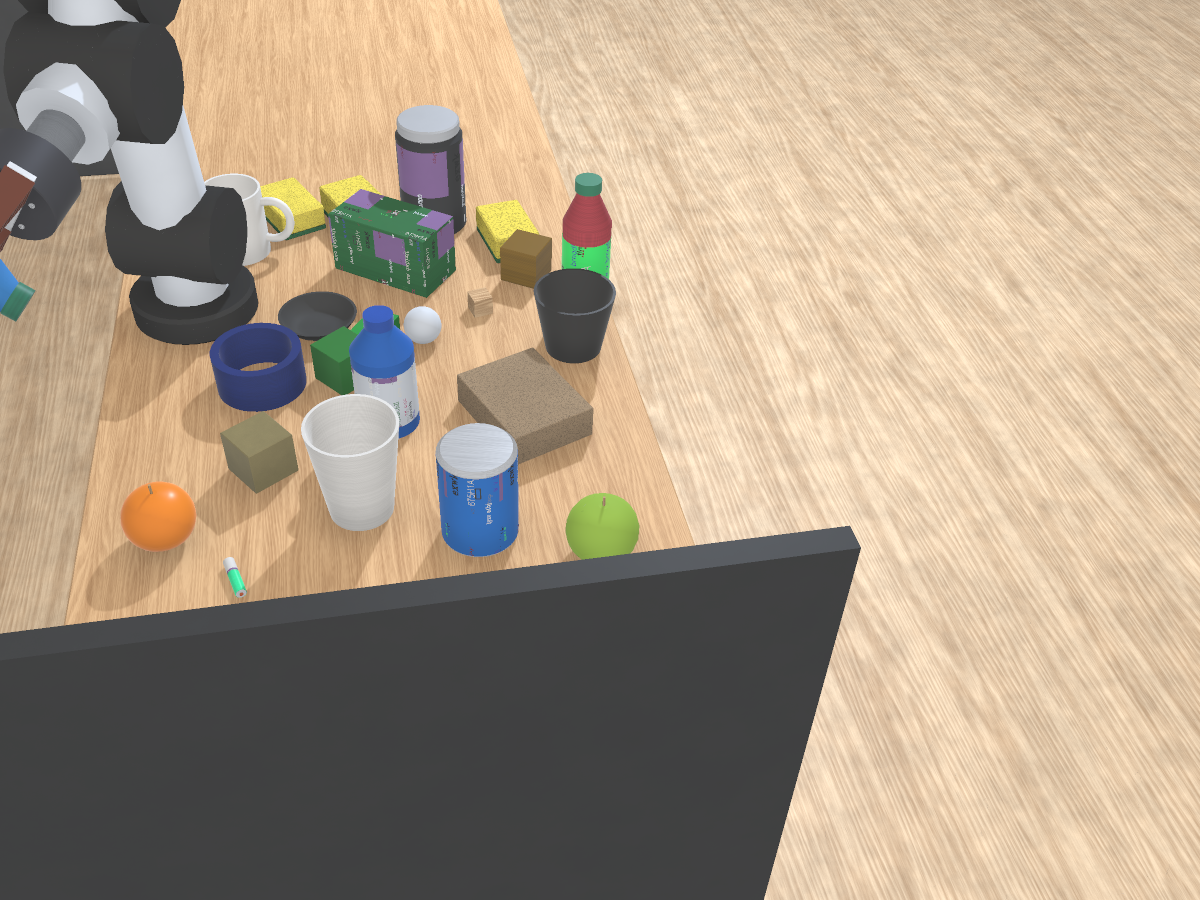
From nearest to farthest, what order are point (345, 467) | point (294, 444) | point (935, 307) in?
point (345, 467) < point (294, 444) < point (935, 307)

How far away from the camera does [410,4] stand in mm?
2075

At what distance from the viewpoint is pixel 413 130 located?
140.5cm

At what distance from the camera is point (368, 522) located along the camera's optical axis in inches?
43.66

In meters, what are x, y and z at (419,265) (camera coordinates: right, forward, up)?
(-0.214, 1.378, 0.219)

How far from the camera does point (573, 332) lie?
1.282 m

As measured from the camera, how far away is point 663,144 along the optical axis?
3129mm

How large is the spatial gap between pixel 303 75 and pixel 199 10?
0.331 m

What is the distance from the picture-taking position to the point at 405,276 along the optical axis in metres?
1.399

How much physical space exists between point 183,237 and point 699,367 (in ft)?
4.393

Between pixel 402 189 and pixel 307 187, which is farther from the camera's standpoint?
pixel 307 187

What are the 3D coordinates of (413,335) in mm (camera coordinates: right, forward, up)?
(-211, 1315, 130)

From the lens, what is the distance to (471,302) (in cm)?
137.6

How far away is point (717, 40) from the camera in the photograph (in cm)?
365.5

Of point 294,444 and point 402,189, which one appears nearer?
point 294,444

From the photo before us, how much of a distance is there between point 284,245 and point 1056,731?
133.2 cm

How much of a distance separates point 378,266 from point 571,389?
0.339 m

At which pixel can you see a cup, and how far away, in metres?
[356,476], 1.055 metres
